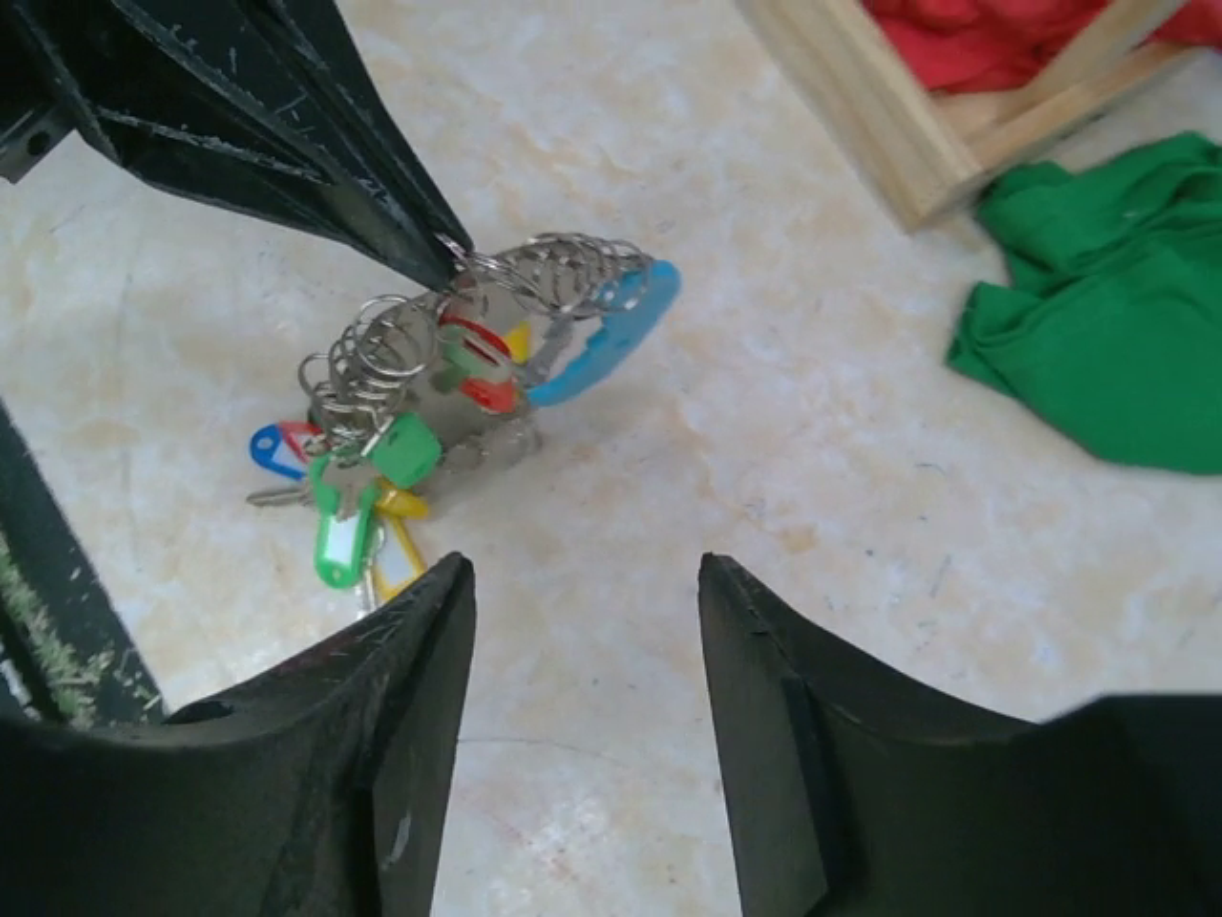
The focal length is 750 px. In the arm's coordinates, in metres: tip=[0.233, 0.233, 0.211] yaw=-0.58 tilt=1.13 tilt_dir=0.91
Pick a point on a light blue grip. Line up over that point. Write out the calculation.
Light blue grip: pixel (621, 333)
Where the gripper would land: (523, 618)
Offset right in the picture ≈ 0.019 m
Offset up in the picture ≈ 0.082 m
Picture right, in the arm's axes = (cos(yaw), sin(yaw)) = (cos(-0.58), sin(-0.58)) = (0.836, -0.548)
Picture up, in the arm's axes = (-sin(yaw), cos(yaw)) = (0.548, 0.836)
Move = offset right × picture right + offset up × picture up = 0.019 × (0.836, -0.548) + 0.082 × (0.548, 0.836) = (0.061, 0.058) m
Goal = tip + move = (0.233, 0.233) + (0.061, 0.058) = (0.294, 0.291) m
Distance to move = √(0.061² + 0.058²) = 0.084 m
Lined up before moving (within 0.02 m)? 0.084 ≥ 0.02, so no
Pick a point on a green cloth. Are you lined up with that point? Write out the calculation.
Green cloth: pixel (1100, 335)
Where the gripper would land: (523, 618)
Offset right in the picture ≈ 0.296 m
Offset up in the picture ≈ 0.147 m
Picture right, in the arm's axes = (cos(yaw), sin(yaw)) = (cos(-0.58), sin(-0.58)) = (0.836, -0.548)
Picture up, in the arm's axes = (-sin(yaw), cos(yaw)) = (0.548, 0.836)
Move = offset right × picture right + offset up × picture up = 0.296 × (0.836, -0.548) + 0.147 × (0.548, 0.836) = (0.328, -0.039) m
Goal = tip + move = (0.233, 0.233) + (0.328, -0.039) = (0.561, 0.194) m
Distance to move = √(0.328² + (-0.039)²) = 0.330 m
Lined up (within 0.02 m)? 0.330 ≥ 0.02, so no
